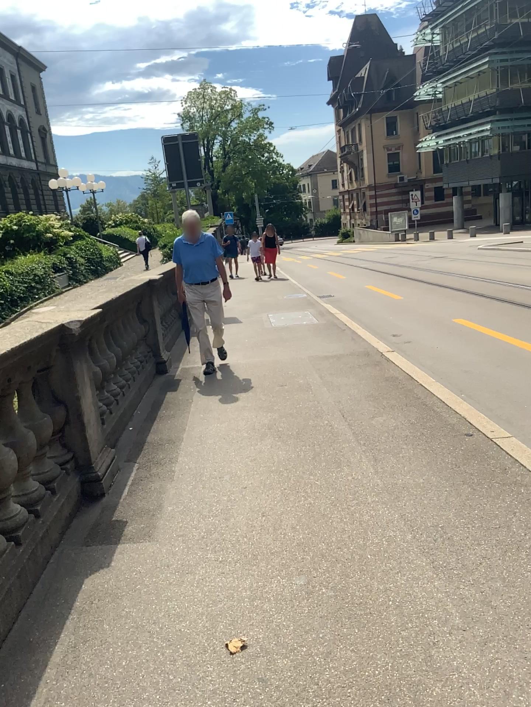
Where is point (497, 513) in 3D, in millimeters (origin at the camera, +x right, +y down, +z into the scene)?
(1124, 810, 2844)

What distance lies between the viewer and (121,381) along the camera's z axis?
193 inches

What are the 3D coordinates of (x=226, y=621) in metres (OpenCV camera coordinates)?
(-0.14, 1.04, 2.22)

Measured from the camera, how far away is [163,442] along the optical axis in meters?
4.22

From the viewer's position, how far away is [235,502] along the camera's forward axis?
321cm

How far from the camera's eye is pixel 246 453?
3.90 meters

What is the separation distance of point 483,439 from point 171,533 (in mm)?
2051

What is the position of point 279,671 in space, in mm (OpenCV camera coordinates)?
(50, 1080, 1958)

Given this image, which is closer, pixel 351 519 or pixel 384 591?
pixel 384 591

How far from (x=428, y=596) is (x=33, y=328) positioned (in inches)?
84.0

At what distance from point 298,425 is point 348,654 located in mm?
2379

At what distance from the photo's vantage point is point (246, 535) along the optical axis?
2852 mm

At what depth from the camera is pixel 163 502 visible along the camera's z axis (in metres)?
3.27

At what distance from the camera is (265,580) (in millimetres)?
2479

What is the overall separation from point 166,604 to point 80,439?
1397 millimetres

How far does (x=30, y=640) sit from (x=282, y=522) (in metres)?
1.25

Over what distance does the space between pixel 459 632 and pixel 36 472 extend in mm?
2011

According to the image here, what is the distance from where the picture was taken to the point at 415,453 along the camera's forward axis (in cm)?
368

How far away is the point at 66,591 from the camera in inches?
98.0
